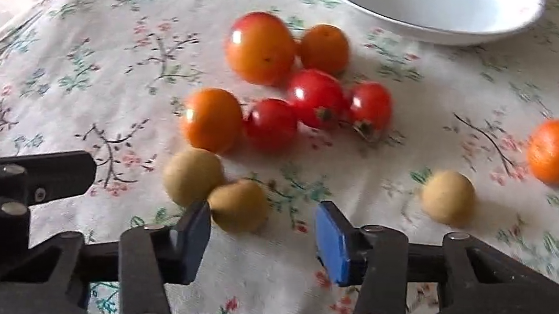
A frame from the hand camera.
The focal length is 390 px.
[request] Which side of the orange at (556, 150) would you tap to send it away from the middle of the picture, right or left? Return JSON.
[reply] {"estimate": "left"}
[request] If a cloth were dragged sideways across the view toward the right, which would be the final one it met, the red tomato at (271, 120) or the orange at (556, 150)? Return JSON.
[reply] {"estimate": "the orange"}
